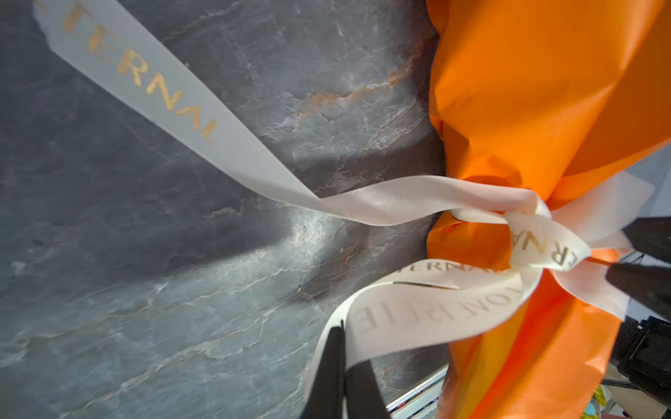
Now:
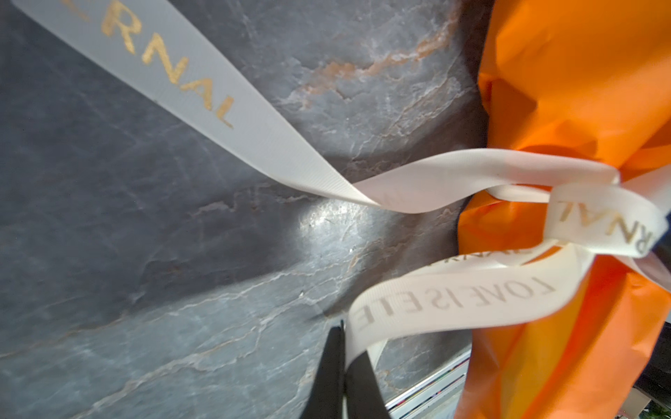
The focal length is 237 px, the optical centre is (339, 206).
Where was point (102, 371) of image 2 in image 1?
[130, 354]
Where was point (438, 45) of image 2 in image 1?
[406, 75]
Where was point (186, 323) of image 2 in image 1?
[200, 312]
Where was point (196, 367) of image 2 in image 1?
[207, 355]
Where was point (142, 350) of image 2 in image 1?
[163, 336]
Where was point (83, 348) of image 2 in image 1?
[116, 332]
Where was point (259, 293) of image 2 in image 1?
[262, 287]
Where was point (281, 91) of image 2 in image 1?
[278, 117]
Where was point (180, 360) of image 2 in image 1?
[195, 347]
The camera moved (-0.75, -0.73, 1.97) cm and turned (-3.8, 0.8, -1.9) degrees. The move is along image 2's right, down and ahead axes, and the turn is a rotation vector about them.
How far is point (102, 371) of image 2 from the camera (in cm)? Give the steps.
In image 1: (130, 354)
Lens distortion: small, but non-square pixels can throw off triangulation
Depth by eye ≈ 9.4 cm
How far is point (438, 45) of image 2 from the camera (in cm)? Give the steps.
In image 1: (406, 75)
Lens distortion: small, but non-square pixels can throw off triangulation
Depth by eye ≈ 10.7 cm
